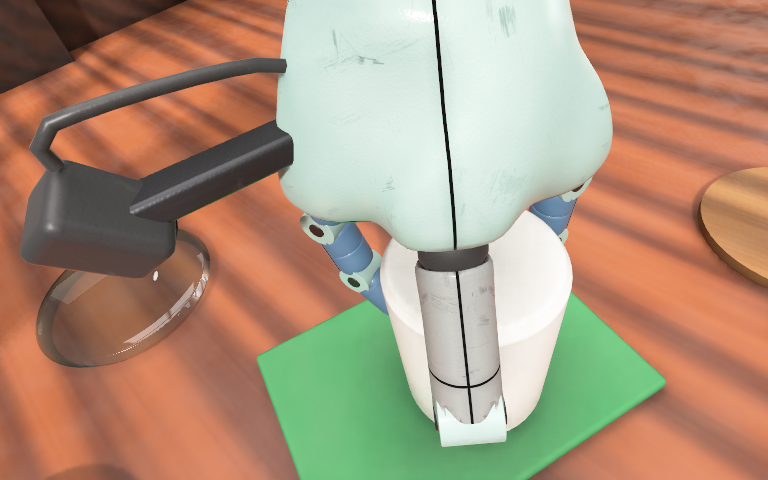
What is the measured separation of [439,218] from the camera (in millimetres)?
99

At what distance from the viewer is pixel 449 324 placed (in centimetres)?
11.3

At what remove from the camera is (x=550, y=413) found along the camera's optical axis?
0.223 metres

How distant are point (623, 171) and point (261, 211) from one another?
0.914 feet

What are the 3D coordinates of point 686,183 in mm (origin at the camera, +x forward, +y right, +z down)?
(323, 213, -40)

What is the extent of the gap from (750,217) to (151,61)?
666mm

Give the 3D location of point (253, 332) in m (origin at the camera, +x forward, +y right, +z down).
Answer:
(0.289, -0.082, 0.058)

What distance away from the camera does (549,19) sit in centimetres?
8.9

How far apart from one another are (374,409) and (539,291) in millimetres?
121

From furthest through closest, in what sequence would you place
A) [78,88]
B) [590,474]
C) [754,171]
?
1. [78,88]
2. [754,171]
3. [590,474]

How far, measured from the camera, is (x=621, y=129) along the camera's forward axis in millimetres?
373

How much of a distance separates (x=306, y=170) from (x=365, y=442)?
165mm

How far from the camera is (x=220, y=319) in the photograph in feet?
0.983

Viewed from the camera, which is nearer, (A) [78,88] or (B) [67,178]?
(B) [67,178]

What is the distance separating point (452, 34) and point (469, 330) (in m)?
0.067

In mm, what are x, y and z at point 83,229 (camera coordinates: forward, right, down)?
(89, -58, -2)

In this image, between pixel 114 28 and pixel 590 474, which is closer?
pixel 590 474

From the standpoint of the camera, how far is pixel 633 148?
1.167 feet

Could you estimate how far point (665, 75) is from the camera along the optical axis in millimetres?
417

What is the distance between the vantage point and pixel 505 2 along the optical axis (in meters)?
0.084

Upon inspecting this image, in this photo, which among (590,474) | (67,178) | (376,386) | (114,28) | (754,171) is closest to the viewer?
(67,178)

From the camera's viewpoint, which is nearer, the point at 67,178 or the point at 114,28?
the point at 67,178

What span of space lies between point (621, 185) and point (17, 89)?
734mm
